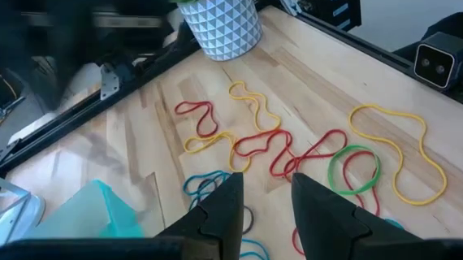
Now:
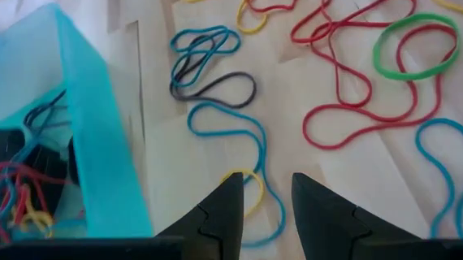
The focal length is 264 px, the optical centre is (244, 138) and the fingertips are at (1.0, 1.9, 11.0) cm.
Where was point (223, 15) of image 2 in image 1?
[219, 160]
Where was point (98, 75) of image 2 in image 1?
[132, 225]
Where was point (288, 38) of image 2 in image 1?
[269, 173]
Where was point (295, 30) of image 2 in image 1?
[272, 167]
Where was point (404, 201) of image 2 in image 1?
out of view
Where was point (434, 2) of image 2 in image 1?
[358, 135]
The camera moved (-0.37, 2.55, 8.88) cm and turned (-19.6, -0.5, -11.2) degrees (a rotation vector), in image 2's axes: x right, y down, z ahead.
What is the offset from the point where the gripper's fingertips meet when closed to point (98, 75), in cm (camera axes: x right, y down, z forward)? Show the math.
Same point in image 1: (132, 225)
Lens distortion: small
With the camera's turn undone = (132, 225) rotated by (19.6, 0.5, 11.2) degrees = (133, 110)
Disparity in x = 133 − 98 = 35 px
Pixels from centre = 133 − 244 = -111 px
Depth = (focal length × move right − pixels from centre × move ahead) ÷ disparity = (264 × (-0.37) − (-111) × 8.88) ÷ 35 = (-97.68 − (-985.68)) ÷ 35 = 888 ÷ 35 = 25.4 cm
Right of the camera ≈ -14.2 cm
Down from the camera ≈ -6.1 cm
From the fingertips = (right, down, depth) − fingertips = (-14.2, -6.1, 25.4) − (1.0, 1.9, 11.0) = (-15.2, -8.0, 14.4) cm
Between the fingers? no
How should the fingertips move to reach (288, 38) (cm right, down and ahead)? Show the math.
Same point in image 1: (269, 173)
Lens distortion: small
With the camera's turn undone = (269, 173) rotated by (19.6, 0.5, 11.2) degrees = (273, 87)
Disparity in y = 87 − 38 = 49 px
Pixels from centre = 87 − 138 = -51 px
Depth = (focal length × move down − pixels from centre × move ahead) ÷ disparity = (264 × 2.55 − (-51) × 8.88) ÷ 49 = (673.2 − (-452.88)) ÷ 49 = 1126.08 ÷ 49 = 23.0 cm
Right of the camera = (x − centre x) × depth ÷ focal length = (288 − 244) × 23.0 ÷ 264 = 3.8 cm
Down from the camera = (y − centre y) × depth ÷ focal length = (38 − 138) × 23.0 ÷ 264 = -8.7 cm
From the fingertips = (right, down, depth) − fingertips = (3.8, -8.7, 23.0) − (1.0, 1.9, 11.0) = (2.8, -10.6, 12.0) cm
Between the fingers? no
